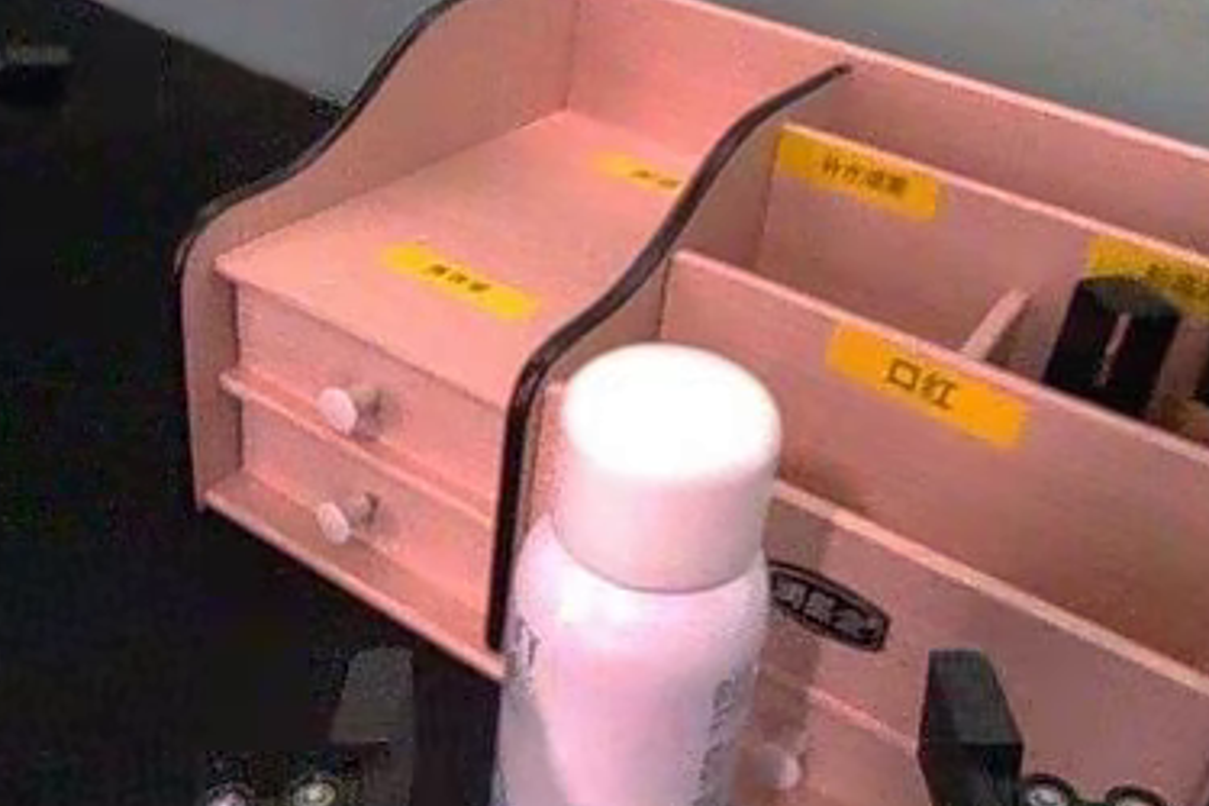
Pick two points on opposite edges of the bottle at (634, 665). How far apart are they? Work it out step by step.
Real size ≈ 4.1 cm
Edges: (508, 652), (755, 679)
Size in pixels = √((755 - 508)² + (679 - 652)²) = 248 px
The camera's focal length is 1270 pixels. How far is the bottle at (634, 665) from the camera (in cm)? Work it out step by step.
Depth = focal length · real size / size in pixels = 1270 · 4.1 / 248 = 21.0 cm
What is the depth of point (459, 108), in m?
0.421
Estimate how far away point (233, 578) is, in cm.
35.7
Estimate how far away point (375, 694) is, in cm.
14.8
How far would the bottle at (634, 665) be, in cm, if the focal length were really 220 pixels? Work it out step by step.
Depth = focal length · real size / size in pixels = 220 · 4.1 / 248 = 3.6 cm
